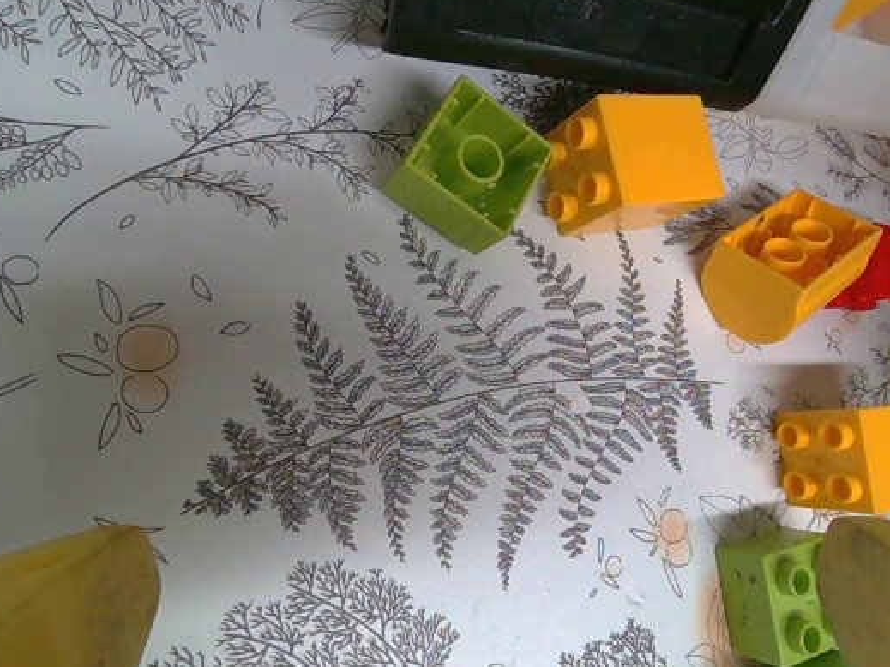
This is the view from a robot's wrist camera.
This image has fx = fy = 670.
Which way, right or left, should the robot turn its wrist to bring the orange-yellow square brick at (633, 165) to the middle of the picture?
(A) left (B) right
B

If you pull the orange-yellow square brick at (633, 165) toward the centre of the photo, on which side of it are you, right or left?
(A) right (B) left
B

